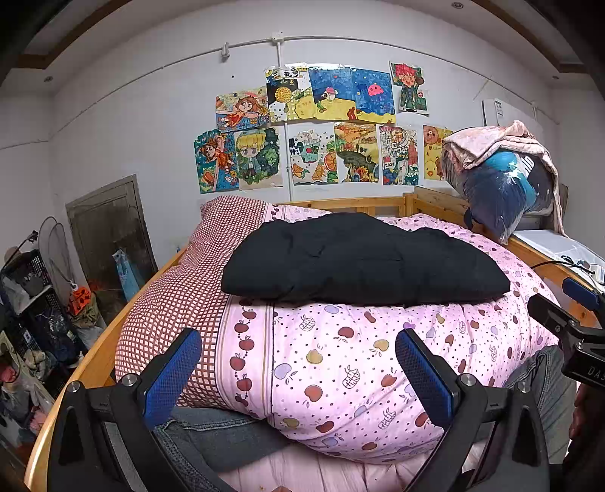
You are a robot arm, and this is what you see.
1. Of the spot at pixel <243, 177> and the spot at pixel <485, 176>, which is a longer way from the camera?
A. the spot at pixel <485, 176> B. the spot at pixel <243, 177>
B. the spot at pixel <243, 177>
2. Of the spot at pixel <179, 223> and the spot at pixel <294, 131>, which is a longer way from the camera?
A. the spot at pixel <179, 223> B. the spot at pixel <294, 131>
A. the spot at pixel <179, 223>
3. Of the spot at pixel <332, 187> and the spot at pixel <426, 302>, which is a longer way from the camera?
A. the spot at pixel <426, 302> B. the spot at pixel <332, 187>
B. the spot at pixel <332, 187>
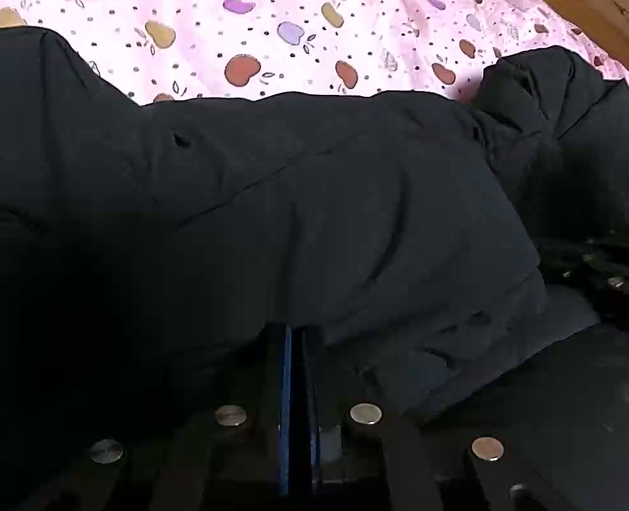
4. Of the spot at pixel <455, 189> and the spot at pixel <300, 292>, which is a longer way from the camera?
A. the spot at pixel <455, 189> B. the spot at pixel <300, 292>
A. the spot at pixel <455, 189>
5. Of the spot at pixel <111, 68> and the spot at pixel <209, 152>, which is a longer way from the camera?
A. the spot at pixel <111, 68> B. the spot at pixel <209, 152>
A. the spot at pixel <111, 68>
